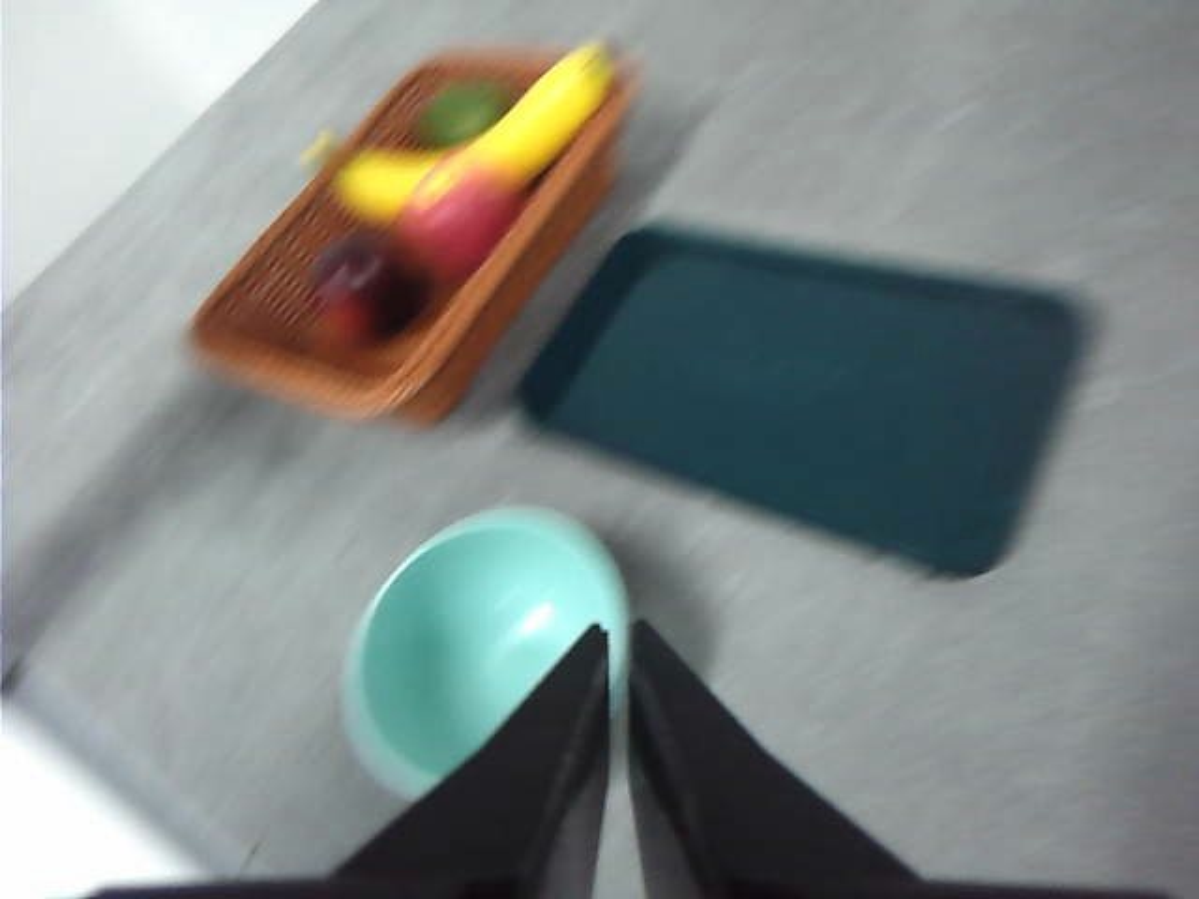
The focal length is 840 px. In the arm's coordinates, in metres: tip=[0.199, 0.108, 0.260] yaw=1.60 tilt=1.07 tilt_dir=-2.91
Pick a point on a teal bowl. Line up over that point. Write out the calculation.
Teal bowl: at (484, 647)
Spot straight below the gripper: below the picture
Offset right in the picture ≈ -0.146 m
Offset up in the picture ≈ 0.117 m
Picture right, in the arm's axes = (cos(yaw), sin(yaw)) = (cos(1.60), sin(1.60)) = (-0.029, 1.000)
Picture up, in the arm's axes = (-sin(yaw), cos(yaw)) = (-1.000, -0.029)
Move = offset right * picture right + offset up * picture up = -0.146 * (-0.029, 1.000) + 0.117 * (-1.000, -0.029) = (-0.113, -0.149) m
Target = tip + move = (0.199, 0.108) + (-0.113, -0.149) = (0.086, -0.041) m
Distance to move = sqrt((-0.113)^2 + (-0.149)^2) = 0.187 m
Lined up already (within 0.02 m)? 0.187 >= 0.02, so no
